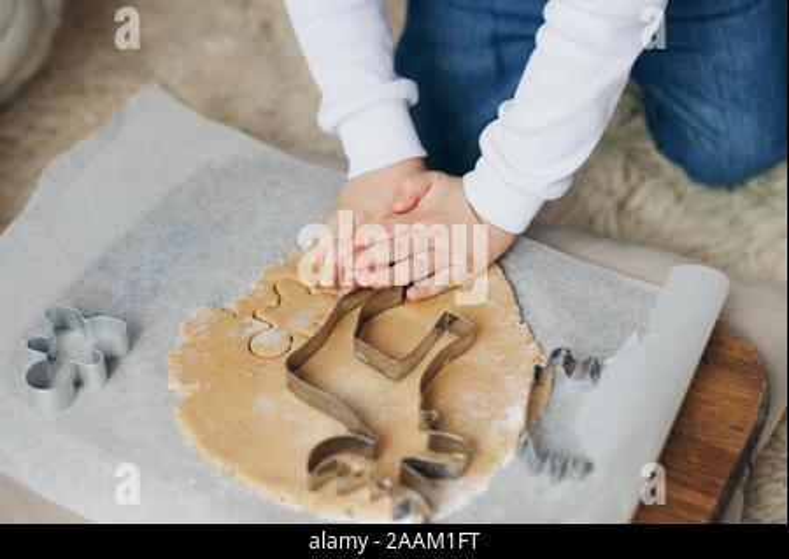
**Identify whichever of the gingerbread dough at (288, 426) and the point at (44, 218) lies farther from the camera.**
The point at (44, 218).

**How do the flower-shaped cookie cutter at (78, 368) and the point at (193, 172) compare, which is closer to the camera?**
The flower-shaped cookie cutter at (78, 368).

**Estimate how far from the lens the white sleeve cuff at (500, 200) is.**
Approx. 1018 millimeters.

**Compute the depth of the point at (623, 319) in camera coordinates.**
Approx. 1001 millimeters.

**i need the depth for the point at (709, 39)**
Approx. 1197 millimeters.

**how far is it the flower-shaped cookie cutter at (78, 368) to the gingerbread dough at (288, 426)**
Approx. 158 millimeters.

